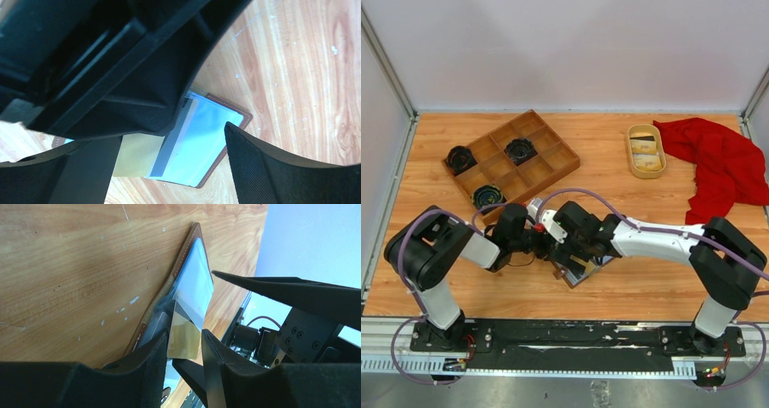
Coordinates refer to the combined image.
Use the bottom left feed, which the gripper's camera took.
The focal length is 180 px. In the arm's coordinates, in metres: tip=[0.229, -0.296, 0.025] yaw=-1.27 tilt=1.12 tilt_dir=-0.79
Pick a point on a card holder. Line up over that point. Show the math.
Card holder: at (196, 267)
Spot straight below the gripper: (173, 327)
Offset right in the image ≈ 0.045 m
Offset up in the image ≈ 0.040 m
Image right, in the arm's axes = (cos(yaw), sin(yaw)) = (cos(-1.27), sin(-1.27)) = (0.296, -0.955)
Image up, in the arm's axes = (-sin(yaw), cos(yaw)) = (0.955, 0.296)
Move = offset right × image right + offset up × image up = 0.045 × (0.296, -0.955) + 0.040 × (0.955, 0.296) = (0.052, -0.031) m
Target = tip + move = (0.229, -0.296) + (0.052, -0.031) = (0.281, -0.327) m
Distance to move = √(0.052² + (-0.031)²) = 0.061 m
Already lined up (within 0.02 m)? 0.061 ≥ 0.02, so no
